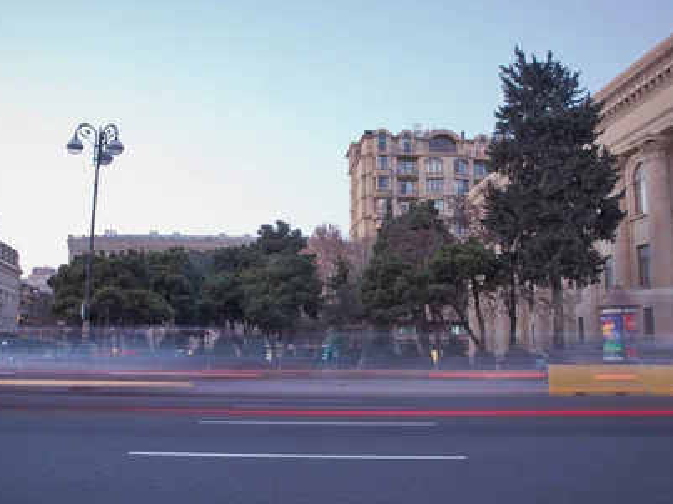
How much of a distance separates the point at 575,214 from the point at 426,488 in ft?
87.7

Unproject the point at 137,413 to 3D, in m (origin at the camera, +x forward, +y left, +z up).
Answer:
(11.53, 3.51, -2.85)

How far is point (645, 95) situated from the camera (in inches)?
1411

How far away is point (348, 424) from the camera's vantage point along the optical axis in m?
10.1

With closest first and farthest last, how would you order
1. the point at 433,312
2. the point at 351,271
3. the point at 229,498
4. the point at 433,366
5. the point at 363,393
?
the point at 229,498
the point at 363,393
the point at 433,366
the point at 433,312
the point at 351,271

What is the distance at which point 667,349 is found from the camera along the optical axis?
83.7ft

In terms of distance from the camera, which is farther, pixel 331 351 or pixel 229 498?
pixel 331 351

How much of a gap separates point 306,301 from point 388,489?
32652mm

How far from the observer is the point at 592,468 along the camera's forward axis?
262 inches

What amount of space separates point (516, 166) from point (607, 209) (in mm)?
4479

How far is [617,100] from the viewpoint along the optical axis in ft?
124

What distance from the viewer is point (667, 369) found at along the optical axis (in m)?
18.4

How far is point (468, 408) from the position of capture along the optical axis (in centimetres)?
1333

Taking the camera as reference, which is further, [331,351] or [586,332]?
[586,332]

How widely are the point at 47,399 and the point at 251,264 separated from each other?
33.9 metres

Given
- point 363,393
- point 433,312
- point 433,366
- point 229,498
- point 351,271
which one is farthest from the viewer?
point 351,271

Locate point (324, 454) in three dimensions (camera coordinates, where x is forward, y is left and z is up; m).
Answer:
(7.24, 0.13, -2.24)

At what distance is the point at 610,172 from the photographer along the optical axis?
3049cm

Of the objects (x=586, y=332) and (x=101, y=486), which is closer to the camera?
(x=101, y=486)

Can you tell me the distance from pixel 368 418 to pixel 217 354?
2266 centimetres

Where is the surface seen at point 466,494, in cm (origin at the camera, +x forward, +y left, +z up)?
(546, -108, -201)

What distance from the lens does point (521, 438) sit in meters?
8.85

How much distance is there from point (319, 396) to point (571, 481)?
10563mm
